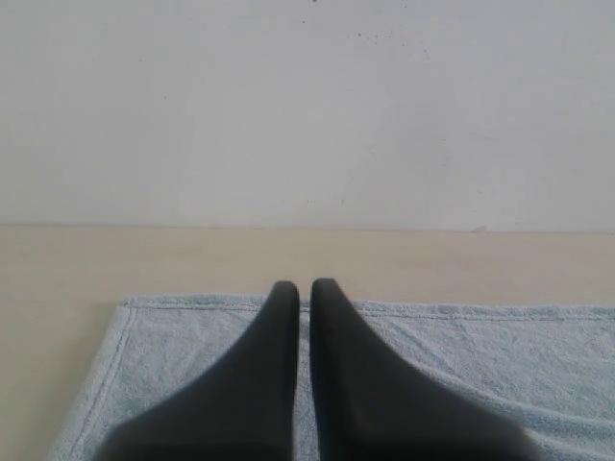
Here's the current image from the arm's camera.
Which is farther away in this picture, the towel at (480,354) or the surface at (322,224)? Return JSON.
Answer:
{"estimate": "surface at (322,224)"}
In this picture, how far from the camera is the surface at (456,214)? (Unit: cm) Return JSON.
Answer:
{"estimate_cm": 74.5}
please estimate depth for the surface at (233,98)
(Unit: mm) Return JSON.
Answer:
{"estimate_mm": 642}
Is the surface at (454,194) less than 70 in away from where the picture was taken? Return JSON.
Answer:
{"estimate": true}
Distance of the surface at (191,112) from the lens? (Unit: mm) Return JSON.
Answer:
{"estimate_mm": 644}
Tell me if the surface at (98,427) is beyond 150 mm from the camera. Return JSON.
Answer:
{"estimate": true}
